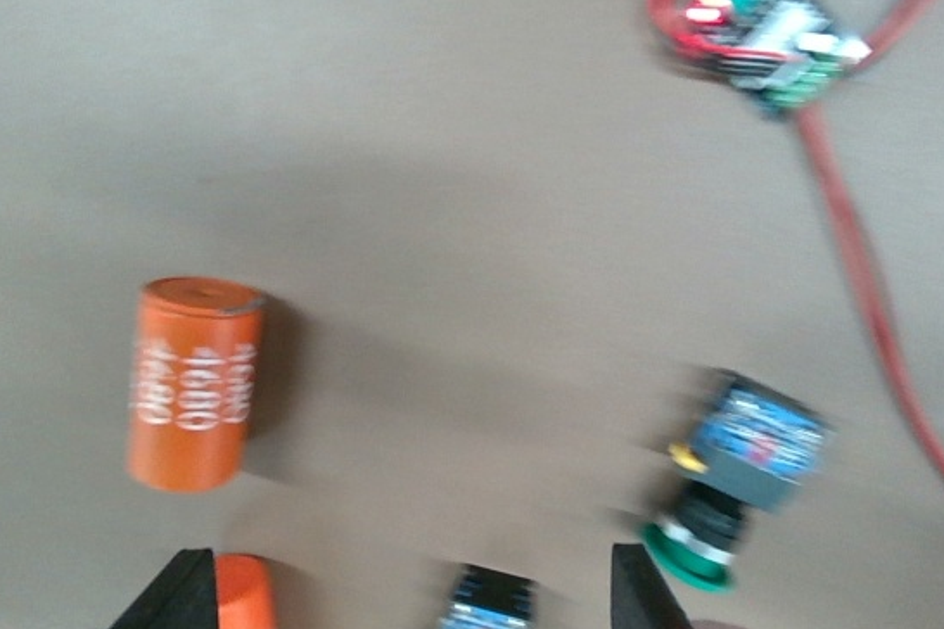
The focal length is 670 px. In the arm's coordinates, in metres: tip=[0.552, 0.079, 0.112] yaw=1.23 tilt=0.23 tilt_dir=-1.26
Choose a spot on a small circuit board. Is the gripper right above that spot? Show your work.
Small circuit board: pixel (790, 49)
Going straight down, the gripper lands at: (488, 392)
Offset right in the image: about 0.105 m
Offset up in the image: about 0.131 m
Image right, in the arm's axes = (cos(yaw), sin(yaw)) = (cos(1.23), sin(1.23)) = (0.334, 0.942)
Image up, in the arm's axes = (-sin(yaw), cos(yaw)) = (-0.942, 0.334)
Move = offset right * image right + offset up * image up = 0.105 * (0.334, 0.942) + 0.131 * (-0.942, 0.334) = (-0.088, 0.143) m
Target = tip + move = (0.552, 0.079) + (-0.088, 0.143) = (0.464, 0.222) m
Length of the move = sqrt((-0.088)^2 + 0.143^2) = 0.168 m
Lined up (within 0.02 m)? 0.168 >= 0.02, so no
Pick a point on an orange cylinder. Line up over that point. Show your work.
Orange cylinder: pixel (199, 336)
Going straight down, the gripper lands at: (488, 392)
Offset right in the image: about -0.106 m
Offset up in the image: about 0.032 m
Image right, in the arm's axes = (cos(yaw), sin(yaw)) = (cos(1.23), sin(1.23)) = (0.334, 0.942)
Image up, in the arm's axes = (-sin(yaw), cos(yaw)) = (-0.942, 0.334)
Move = offset right * image right + offset up * image up = -0.106 * (0.334, 0.942) + 0.032 * (-0.942, 0.334) = (-0.066, -0.089) m
Target = tip + move = (0.552, 0.079) + (-0.066, -0.089) = (0.486, -0.010) m
Length of the move = sqrt((-0.066)^2 + (-0.089)^2) = 0.111 m
Lined up before the move (within 0.02 m)? 0.111 >= 0.02, so no
